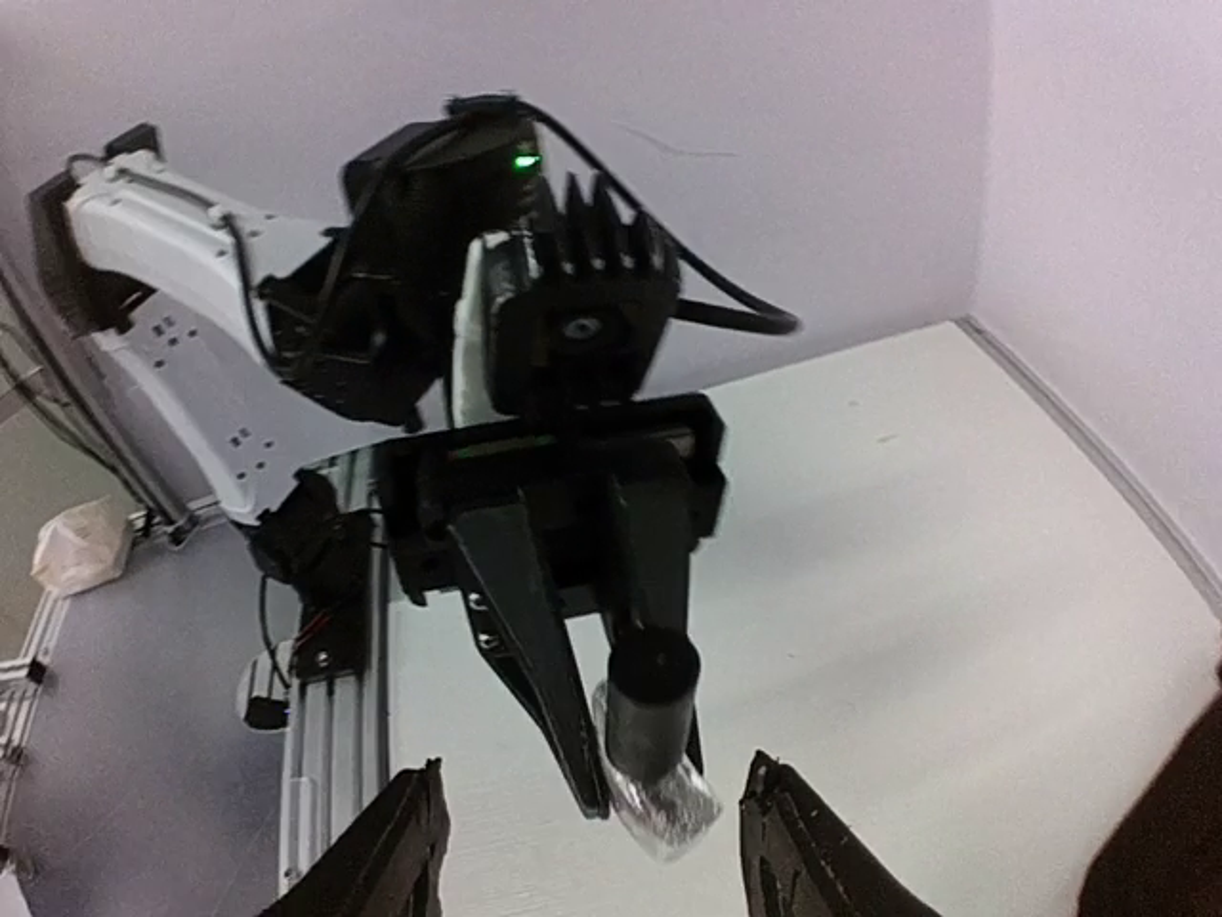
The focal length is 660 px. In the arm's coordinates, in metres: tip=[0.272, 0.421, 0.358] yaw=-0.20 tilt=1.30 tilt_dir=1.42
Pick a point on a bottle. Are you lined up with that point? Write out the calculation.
Bottle: pixel (667, 805)
Where the gripper would land, going straight down: (641, 844)
Gap right in the image ~ 0.006 m
Gap up in the image ~ 0.006 m
Image right, in the arm's axes = (cos(yaw), sin(yaw)) = (cos(-0.20), sin(-0.20)) = (0.980, -0.199)
Image up, in the arm's axes = (-sin(yaw), cos(yaw)) = (0.199, 0.980)
Move = gap right * image right + gap up * image up = 0.006 * (0.980, -0.199) + 0.006 * (0.199, 0.980) = (0.007, 0.005) m
Goal = tip + move = (0.272, 0.421) + (0.007, 0.005) = (0.279, 0.426) m
Distance to move = sqrt(0.007**2 + 0.005**2) = 0.009 m
Lined up (within 0.02 m)? 0.009 < 0.02, so yes
